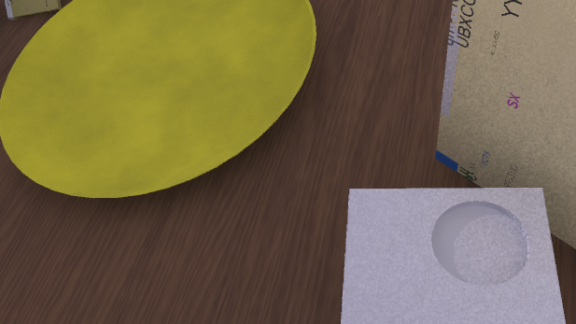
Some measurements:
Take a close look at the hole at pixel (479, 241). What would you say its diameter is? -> 38 mm
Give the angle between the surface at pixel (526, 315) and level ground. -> 0°
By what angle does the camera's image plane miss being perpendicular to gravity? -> 37°
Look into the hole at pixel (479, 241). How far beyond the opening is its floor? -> 4 mm
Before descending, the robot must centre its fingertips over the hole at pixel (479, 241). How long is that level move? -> 80 mm
